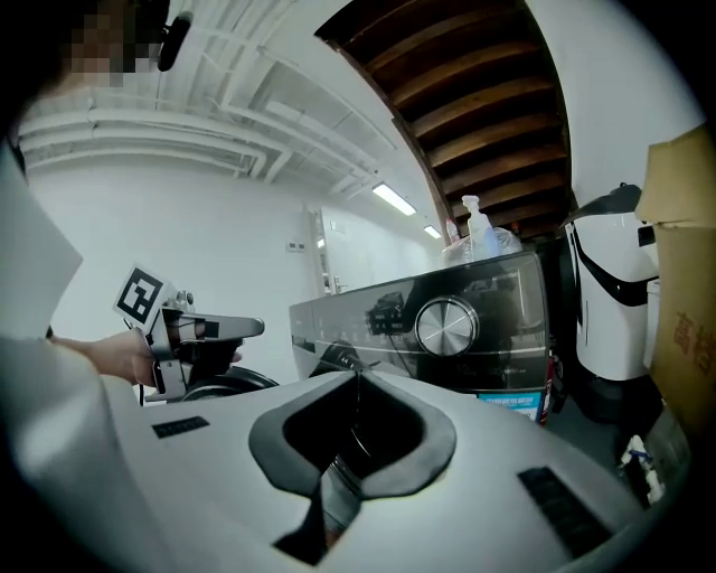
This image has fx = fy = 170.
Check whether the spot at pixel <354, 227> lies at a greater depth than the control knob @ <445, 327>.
Yes.
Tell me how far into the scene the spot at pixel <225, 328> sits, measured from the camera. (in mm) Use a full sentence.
The spot at pixel <225, 328> lies at roughly 167 mm from the camera.
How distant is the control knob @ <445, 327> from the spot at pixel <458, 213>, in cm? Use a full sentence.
The control knob @ <445, 327> lies at a distance from the spot at pixel <458, 213> of about 169.7 cm.
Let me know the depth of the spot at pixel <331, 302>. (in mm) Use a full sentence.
The distance from the camera to the spot at pixel <331, 302> is 311 mm.
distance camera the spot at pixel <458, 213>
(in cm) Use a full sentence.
The distance between the lens and the spot at pixel <458, 213> is 140.8 cm.
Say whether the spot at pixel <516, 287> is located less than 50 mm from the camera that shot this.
No.
